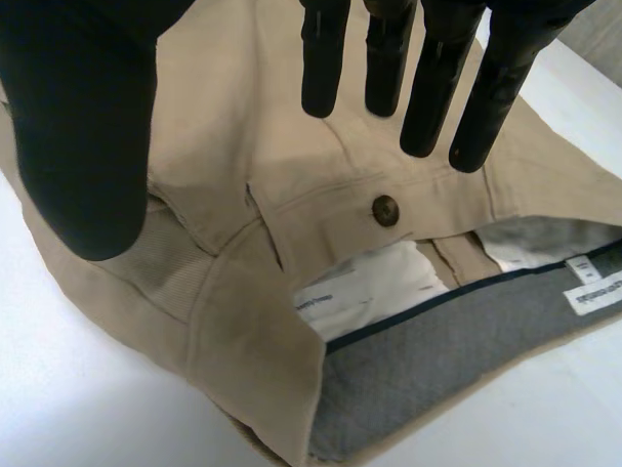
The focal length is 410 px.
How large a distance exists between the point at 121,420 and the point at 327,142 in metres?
0.19

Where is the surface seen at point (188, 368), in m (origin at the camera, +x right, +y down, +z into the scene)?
(-0.047, 0.052, 0.155)

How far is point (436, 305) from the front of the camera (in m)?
0.22

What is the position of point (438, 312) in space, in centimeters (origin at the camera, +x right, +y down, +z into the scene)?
(6.8, 4.3, 21.7)

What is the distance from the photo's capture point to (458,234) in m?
0.25

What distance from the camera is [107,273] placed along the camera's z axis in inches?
6.57

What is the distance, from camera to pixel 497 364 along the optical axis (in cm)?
21.1

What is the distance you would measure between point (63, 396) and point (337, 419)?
0.10m

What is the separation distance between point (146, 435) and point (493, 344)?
0.569 ft

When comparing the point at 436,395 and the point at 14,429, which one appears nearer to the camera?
the point at 14,429

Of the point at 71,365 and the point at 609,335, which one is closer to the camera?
the point at 71,365

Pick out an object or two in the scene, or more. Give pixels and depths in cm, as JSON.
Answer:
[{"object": "button", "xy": [386, 211], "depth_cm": 23.8}]

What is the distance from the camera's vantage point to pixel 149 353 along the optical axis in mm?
160

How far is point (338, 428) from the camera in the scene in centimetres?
16.7

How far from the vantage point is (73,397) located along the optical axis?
14.7cm

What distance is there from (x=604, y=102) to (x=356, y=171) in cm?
48.5

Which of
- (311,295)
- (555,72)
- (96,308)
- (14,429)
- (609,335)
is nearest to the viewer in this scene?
(14,429)

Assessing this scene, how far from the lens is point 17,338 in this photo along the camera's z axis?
0.506 feet
